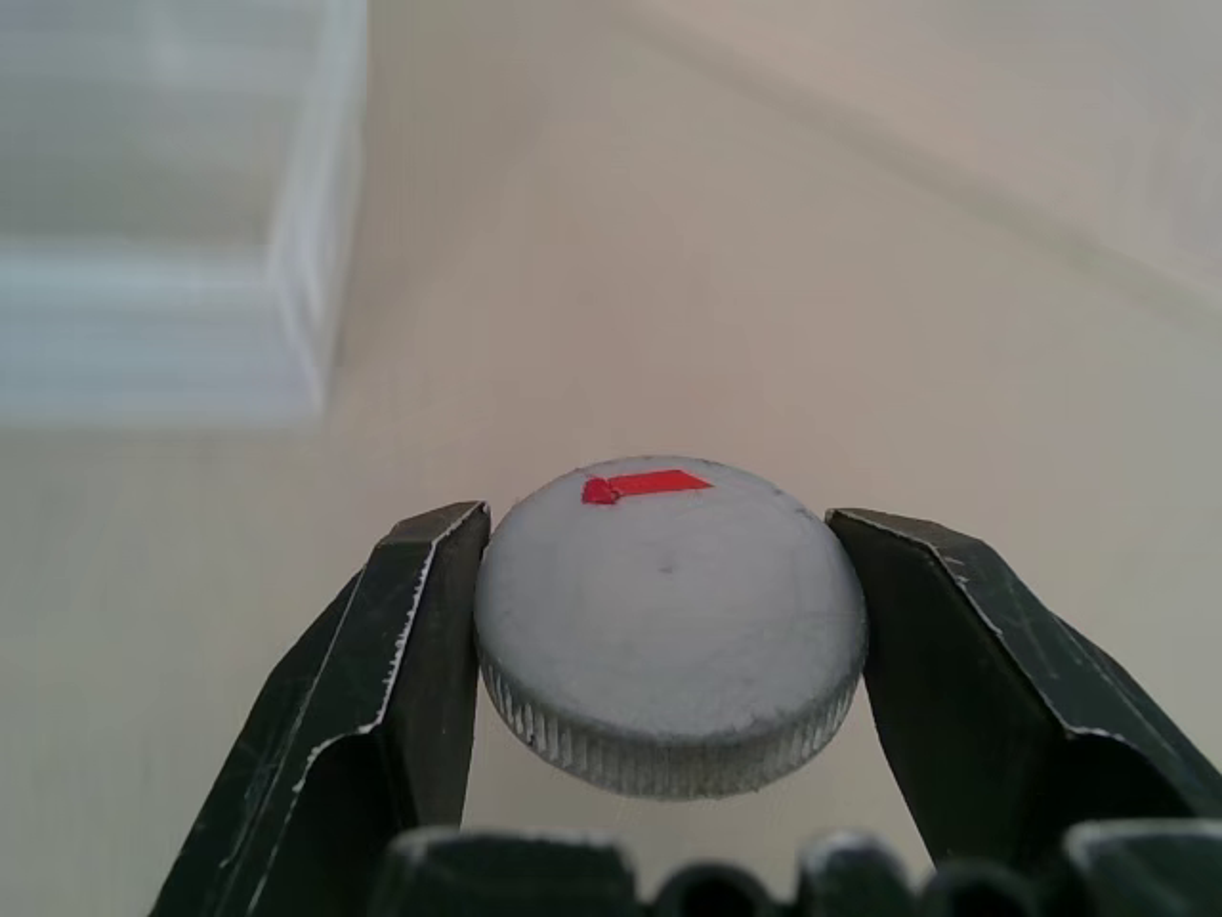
Question: How broad is the lid at 669,619?
Answer: 43 mm

